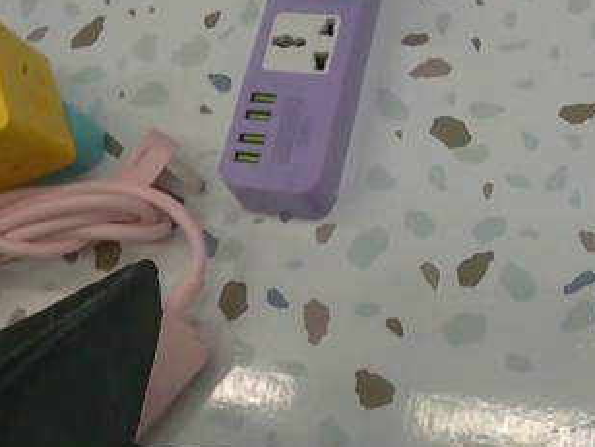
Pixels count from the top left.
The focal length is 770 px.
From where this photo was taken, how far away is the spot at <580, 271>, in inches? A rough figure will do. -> Looks like 13 in.
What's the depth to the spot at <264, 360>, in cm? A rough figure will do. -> Approximately 34 cm.
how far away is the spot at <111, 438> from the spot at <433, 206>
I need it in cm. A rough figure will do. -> About 24 cm.
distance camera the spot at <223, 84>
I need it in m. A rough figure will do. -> The camera is 0.41 m from the spot at <223, 84>.
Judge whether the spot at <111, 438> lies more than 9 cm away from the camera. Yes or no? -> Yes
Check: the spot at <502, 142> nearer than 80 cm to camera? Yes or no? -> Yes
